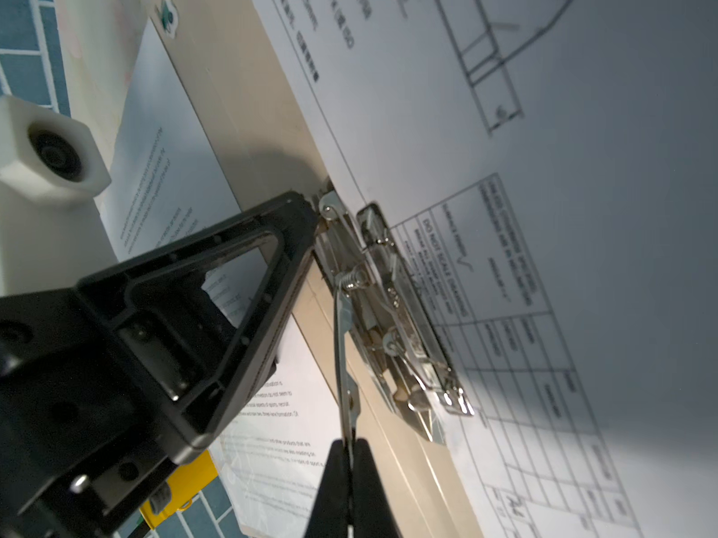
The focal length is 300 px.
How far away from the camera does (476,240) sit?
2.94 inches

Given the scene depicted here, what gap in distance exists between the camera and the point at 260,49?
10.0 cm

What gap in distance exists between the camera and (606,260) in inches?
2.37

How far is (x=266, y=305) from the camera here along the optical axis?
0.097 metres

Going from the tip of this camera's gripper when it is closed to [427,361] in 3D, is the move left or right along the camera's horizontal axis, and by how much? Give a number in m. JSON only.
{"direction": "right", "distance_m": 0.027}

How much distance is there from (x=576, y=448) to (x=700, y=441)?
0.071 ft

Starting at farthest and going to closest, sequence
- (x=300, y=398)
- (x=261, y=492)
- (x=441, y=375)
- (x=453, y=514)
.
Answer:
(x=261, y=492) > (x=300, y=398) > (x=453, y=514) > (x=441, y=375)

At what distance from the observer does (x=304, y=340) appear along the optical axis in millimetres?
139

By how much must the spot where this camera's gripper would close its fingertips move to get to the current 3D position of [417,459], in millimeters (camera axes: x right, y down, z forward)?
(28, 17, 27)

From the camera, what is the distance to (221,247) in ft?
0.328

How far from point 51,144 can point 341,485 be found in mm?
151

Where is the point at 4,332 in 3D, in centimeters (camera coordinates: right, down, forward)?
(-8.8, 1.5, 7.0)

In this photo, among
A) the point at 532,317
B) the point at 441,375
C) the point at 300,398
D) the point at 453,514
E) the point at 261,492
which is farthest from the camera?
the point at 261,492

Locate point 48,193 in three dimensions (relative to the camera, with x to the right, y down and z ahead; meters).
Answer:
(-0.115, -0.026, 0.108)

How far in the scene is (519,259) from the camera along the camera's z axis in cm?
7.0

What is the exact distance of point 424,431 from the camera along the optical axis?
0.109 metres

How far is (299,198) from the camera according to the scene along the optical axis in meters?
0.102

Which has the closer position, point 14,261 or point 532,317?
point 532,317

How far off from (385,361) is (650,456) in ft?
0.224

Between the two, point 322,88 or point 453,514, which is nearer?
point 322,88

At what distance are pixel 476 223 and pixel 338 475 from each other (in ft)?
0.222

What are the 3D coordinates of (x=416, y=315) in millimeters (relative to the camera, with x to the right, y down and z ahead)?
(17, 13, 92)

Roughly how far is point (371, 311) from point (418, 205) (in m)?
0.039

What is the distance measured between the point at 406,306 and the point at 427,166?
0.039 m

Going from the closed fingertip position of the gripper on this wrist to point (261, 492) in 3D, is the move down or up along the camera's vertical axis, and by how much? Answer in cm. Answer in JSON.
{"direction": "down", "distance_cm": 11.7}

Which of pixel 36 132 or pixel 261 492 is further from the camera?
pixel 261 492

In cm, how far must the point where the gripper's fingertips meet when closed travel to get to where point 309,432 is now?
7.8
